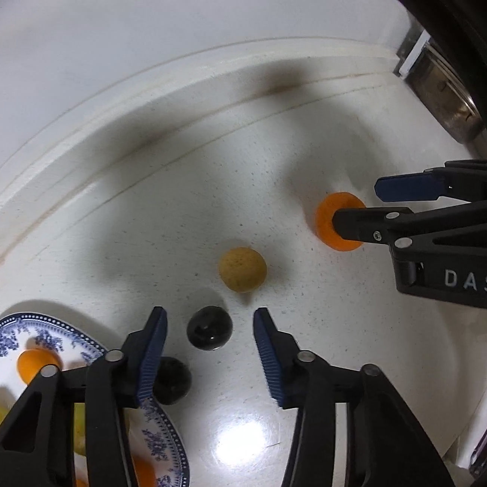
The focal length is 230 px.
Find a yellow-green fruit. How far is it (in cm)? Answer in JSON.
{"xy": [242, 268], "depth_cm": 13.0}
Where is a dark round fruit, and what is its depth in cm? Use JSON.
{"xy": [209, 327], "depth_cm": 12.2}
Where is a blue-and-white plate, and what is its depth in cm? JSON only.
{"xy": [155, 440], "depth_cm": 11.5}
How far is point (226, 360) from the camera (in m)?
0.139
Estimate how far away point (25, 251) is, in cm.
15.6
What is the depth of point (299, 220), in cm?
16.1
